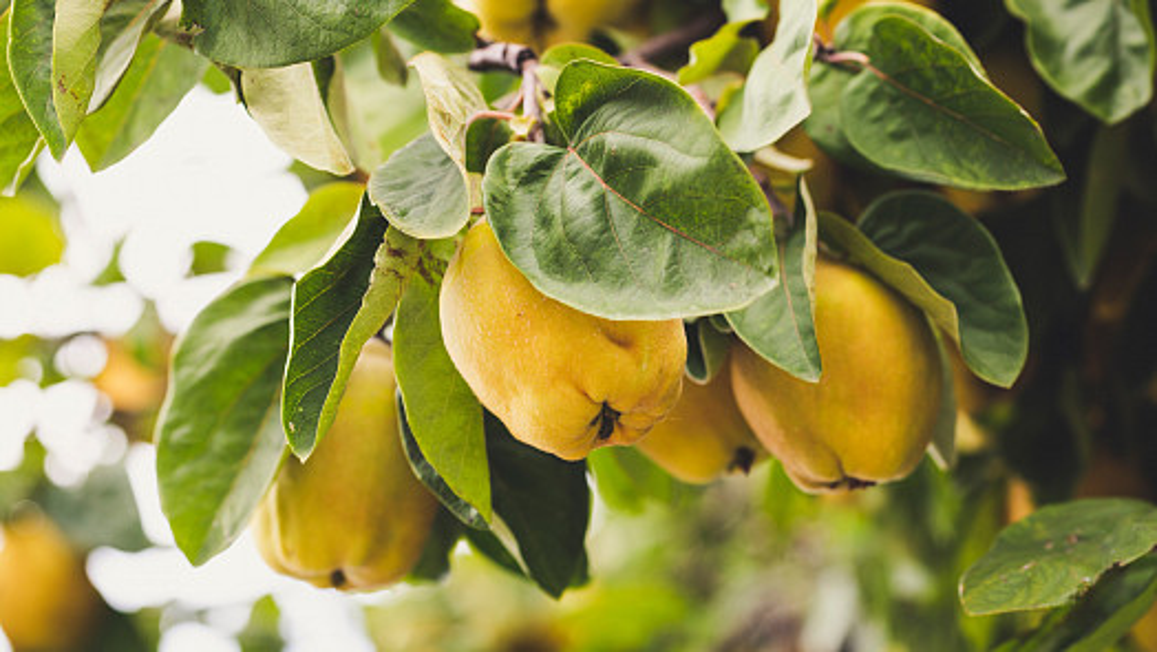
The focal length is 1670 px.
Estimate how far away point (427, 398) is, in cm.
50.9
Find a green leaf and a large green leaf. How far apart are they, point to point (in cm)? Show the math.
Green leaf: at (224, 416), depth ≈ 60.5 cm
Large green leaf: at (632, 204), depth ≈ 48.3 cm
Gap across the image ≈ 15.9 cm
Depth gap = 60.5 − 48.3 = 12.2 cm
Straight-line distance = √(gap across the image² + depth gap²) = √(15.9² + 12.2²) = 20.0 cm
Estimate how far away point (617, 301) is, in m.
0.461
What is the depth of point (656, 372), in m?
0.490
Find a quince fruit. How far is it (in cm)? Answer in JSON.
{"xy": [349, 493], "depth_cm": 58.8}
